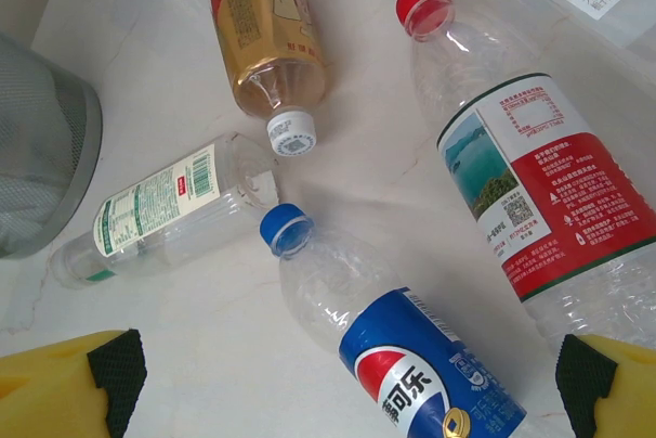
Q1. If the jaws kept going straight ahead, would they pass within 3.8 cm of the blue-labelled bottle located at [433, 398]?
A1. nope

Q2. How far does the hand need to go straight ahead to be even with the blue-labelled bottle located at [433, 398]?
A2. 5.1 cm forward.

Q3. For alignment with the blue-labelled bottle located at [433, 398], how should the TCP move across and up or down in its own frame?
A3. 3.5 cm right, then 7.8 cm down.

